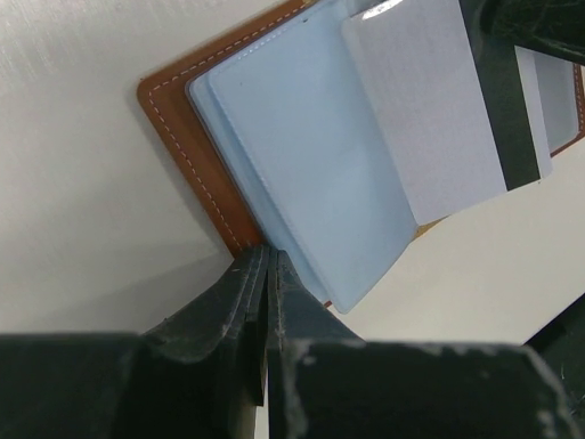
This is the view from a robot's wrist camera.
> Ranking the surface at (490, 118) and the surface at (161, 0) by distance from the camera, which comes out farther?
The surface at (490, 118) sits farther back.
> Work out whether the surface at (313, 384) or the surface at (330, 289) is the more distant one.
That would be the surface at (330, 289).
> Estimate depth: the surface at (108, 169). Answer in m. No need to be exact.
Roughly 0.12 m.
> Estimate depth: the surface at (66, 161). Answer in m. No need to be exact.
The camera is 0.12 m from the surface at (66, 161).
